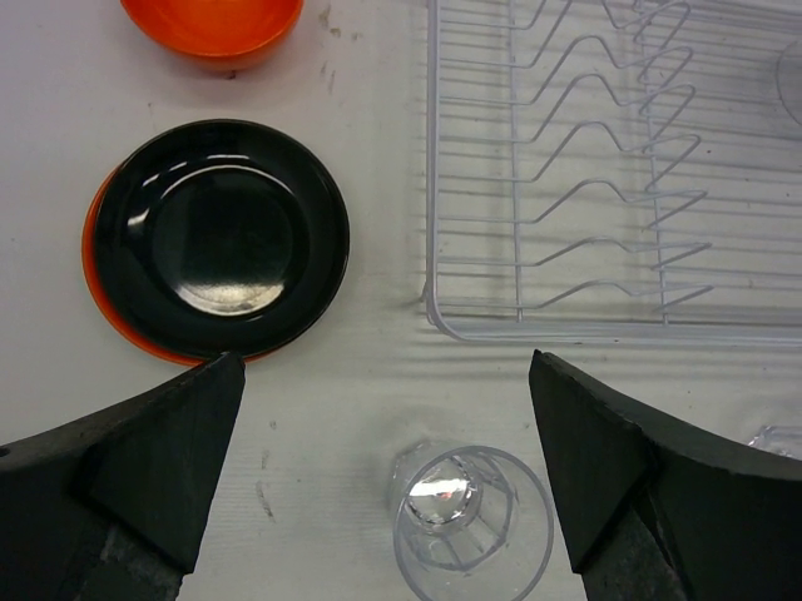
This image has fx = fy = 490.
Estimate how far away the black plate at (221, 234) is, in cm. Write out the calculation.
Actual span ≈ 15.0 cm
Edges: (92, 239), (348, 239)
Span in pixels = 348 - 92 = 256 px
Depth = focal length × actual span / span in pixels = 490 × 15.0 / 256 = 28.7 cm
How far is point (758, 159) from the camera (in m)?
0.405
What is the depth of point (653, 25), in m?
0.406
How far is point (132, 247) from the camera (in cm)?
29.0
